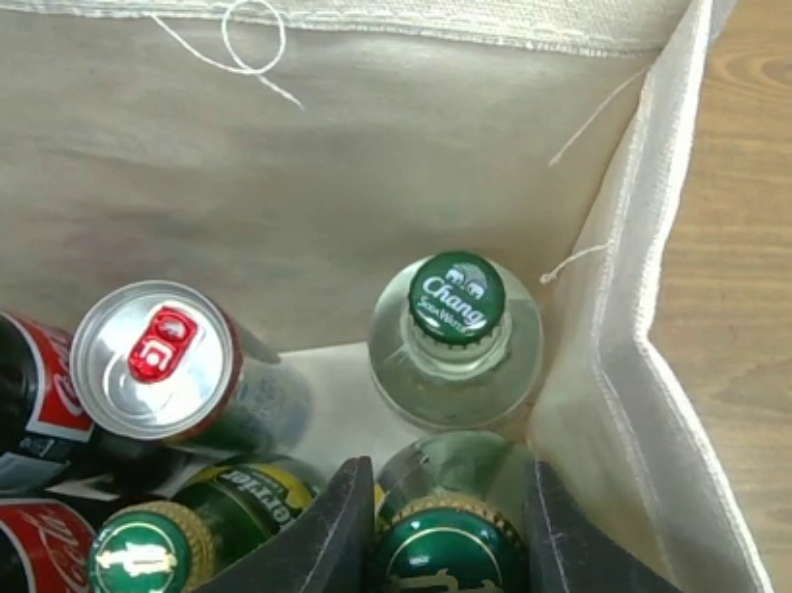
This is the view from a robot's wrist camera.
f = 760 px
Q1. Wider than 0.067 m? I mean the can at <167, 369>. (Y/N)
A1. N.

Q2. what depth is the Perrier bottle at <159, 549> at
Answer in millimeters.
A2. Roughly 178 mm.

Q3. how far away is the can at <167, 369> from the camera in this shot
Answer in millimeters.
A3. Roughly 238 mm.

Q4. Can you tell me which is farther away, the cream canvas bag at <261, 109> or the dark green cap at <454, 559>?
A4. The cream canvas bag.

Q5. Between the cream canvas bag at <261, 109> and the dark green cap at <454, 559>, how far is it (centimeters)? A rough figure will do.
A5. Roughly 13 cm.

